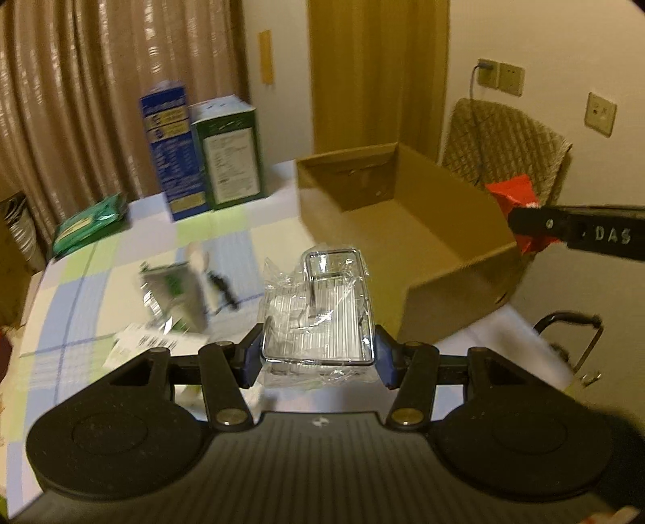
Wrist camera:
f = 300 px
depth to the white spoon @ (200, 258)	19.2 inches.
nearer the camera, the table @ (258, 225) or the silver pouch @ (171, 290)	The silver pouch.
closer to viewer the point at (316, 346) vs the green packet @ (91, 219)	The point at (316, 346).
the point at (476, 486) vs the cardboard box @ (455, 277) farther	The cardboard box @ (455, 277).
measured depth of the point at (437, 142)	39.4 inches.
